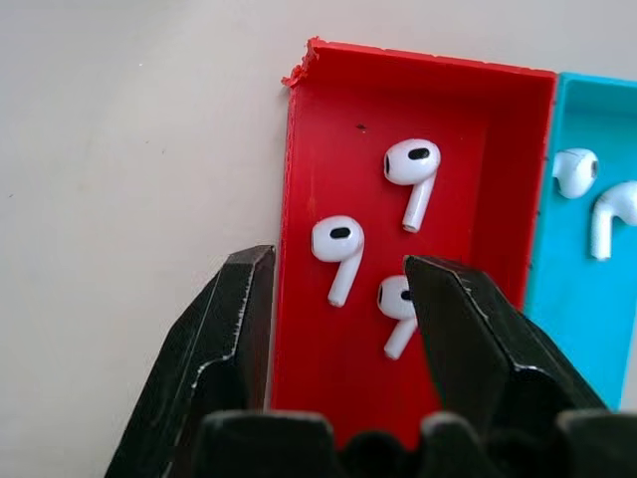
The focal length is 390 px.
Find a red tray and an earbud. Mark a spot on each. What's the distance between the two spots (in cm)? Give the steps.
Red tray: at (361, 100), depth ≈ 13.4 cm
Earbud: at (412, 159), depth ≈ 13.2 cm
Difference across the image ≈ 2.7 cm
Depth difference = 13.4 − 13.2 = 0.2 cm
Straight-line distance = √(difference across the image² + depth difference²) = √(2.7² + 0.2²) = 2.7 cm
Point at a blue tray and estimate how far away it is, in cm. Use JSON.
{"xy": [580, 298], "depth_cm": 15.5}
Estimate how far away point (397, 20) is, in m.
0.13
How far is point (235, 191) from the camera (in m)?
0.13
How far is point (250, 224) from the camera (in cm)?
13.5
